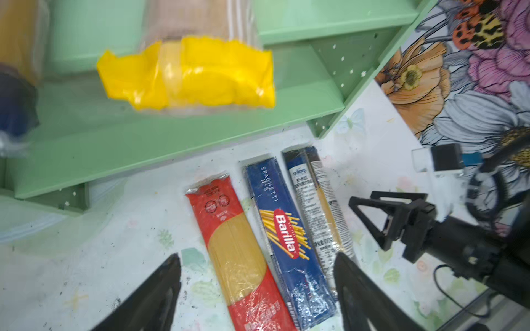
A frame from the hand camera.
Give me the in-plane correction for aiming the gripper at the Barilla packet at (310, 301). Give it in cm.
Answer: You point straight at the Barilla packet at (310, 301) after moving 8.1 centimetres right and 23.6 centimetres down.
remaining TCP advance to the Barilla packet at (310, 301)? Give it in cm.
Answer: The gripper's remaining advance to be level with the Barilla packet at (310, 301) is 10.8 centimetres.
